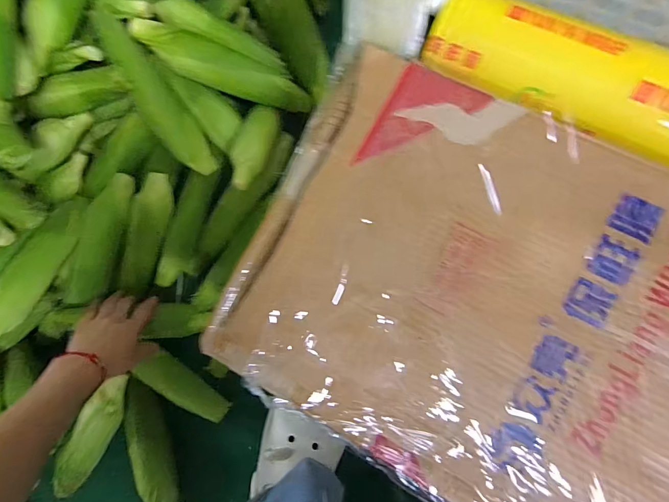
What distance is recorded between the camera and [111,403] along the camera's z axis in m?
0.52

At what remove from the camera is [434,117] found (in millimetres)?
358

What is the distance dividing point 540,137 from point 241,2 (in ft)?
1.85

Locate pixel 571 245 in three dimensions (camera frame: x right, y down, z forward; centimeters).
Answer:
(19.2, -0.3, 33.5)

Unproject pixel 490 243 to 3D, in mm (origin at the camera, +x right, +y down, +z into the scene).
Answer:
(130, -5, 339)

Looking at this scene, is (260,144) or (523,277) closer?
(523,277)

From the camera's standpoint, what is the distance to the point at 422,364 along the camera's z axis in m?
0.32

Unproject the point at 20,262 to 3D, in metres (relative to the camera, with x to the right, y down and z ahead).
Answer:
(-0.431, 0.016, 0.497)

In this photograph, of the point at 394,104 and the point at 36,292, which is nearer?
the point at 394,104

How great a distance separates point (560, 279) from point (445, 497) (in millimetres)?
198

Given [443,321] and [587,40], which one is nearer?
[443,321]

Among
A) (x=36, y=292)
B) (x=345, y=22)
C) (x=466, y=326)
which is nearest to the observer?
(x=466, y=326)

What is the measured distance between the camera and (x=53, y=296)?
20.96 inches

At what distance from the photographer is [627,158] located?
34.6cm

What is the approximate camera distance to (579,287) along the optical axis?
1.080ft

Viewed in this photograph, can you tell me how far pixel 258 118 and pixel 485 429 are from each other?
1.580ft

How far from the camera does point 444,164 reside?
351 millimetres

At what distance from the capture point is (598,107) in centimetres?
37.9

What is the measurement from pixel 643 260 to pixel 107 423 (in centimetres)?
65.0

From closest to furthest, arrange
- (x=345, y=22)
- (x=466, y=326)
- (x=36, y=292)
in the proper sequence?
1. (x=466, y=326)
2. (x=345, y=22)
3. (x=36, y=292)

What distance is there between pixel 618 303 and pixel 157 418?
58.6cm

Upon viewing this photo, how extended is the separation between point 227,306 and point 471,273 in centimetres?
21.3

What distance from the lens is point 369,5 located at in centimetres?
33.2
